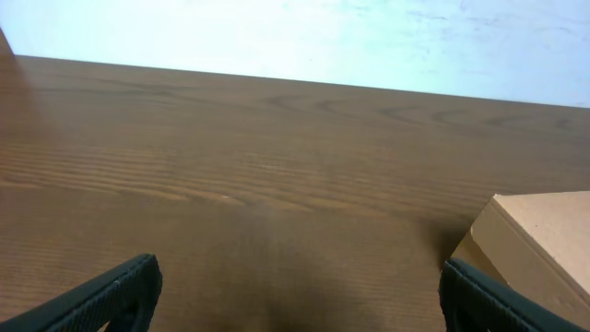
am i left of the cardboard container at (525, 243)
yes
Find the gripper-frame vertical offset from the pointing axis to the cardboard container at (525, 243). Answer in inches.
down 2.1
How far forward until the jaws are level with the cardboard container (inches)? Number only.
3.0
